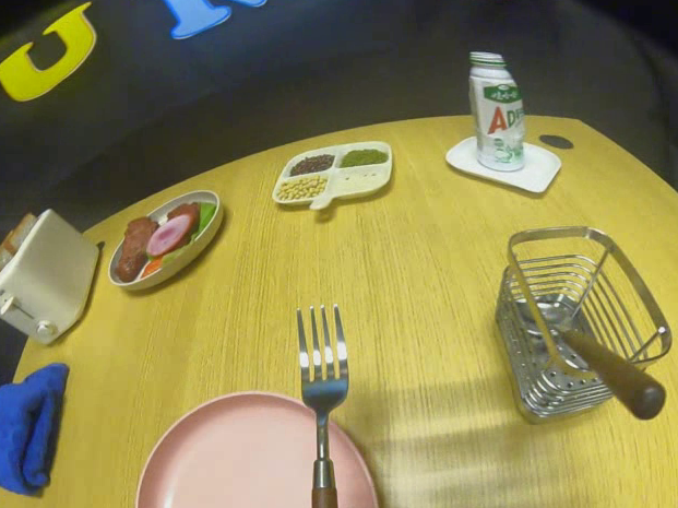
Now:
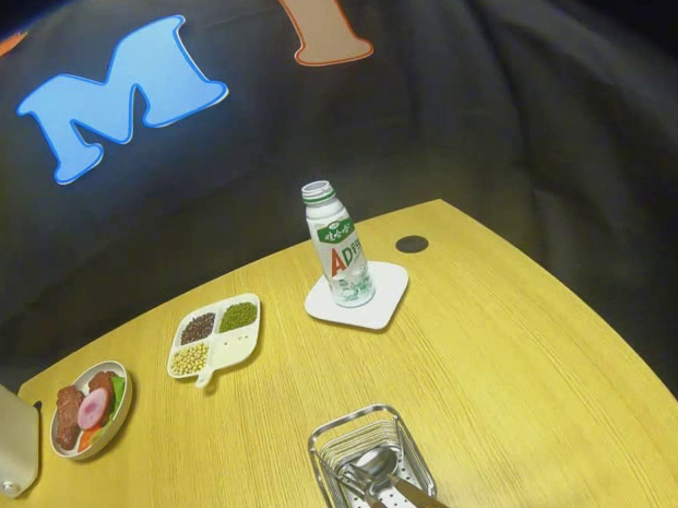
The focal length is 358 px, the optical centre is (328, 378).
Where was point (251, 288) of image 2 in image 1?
[379, 140]
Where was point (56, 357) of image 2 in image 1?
[132, 200]
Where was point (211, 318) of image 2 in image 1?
[329, 158]
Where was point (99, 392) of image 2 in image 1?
[180, 219]
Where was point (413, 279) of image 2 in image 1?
[565, 165]
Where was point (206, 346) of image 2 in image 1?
[324, 178]
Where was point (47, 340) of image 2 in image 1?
[123, 184]
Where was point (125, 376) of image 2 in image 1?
[215, 203]
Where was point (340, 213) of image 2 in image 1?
[508, 80]
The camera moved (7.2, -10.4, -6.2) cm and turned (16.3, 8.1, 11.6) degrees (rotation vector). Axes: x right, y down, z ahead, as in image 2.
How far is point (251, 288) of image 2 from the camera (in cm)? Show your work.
Same point in image 1: (379, 140)
Lens distortion: too large to triangulate
Depth ≈ 60.1 cm
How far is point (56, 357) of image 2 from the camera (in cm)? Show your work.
Same point in image 1: (132, 200)
Lens distortion: too large to triangulate
Depth ≈ 70.2 cm
